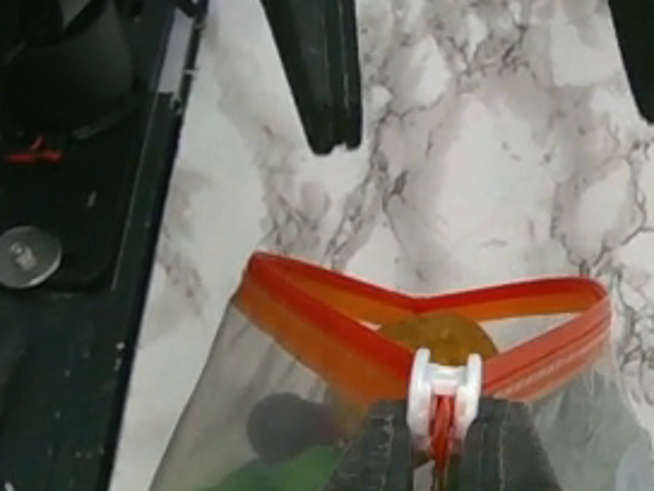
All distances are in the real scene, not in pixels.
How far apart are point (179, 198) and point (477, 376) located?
1.140 ft

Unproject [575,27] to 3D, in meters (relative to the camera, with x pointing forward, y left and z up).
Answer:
(0.519, -0.126, 0.110)

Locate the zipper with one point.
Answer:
(304,297)

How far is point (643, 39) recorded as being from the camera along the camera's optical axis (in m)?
0.142

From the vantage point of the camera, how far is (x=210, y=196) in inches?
18.64

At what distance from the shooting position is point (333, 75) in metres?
0.136

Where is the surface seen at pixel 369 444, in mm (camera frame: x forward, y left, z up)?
(122, -5, -23)

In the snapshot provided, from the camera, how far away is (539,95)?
0.495 meters

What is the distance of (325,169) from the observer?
0.478 metres

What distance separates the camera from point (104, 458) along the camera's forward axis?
1.338 ft

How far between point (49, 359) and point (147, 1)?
19.5cm

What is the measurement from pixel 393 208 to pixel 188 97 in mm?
118

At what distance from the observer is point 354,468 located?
0.114 m

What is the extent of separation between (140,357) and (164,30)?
17.6 cm

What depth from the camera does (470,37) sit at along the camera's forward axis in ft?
1.703
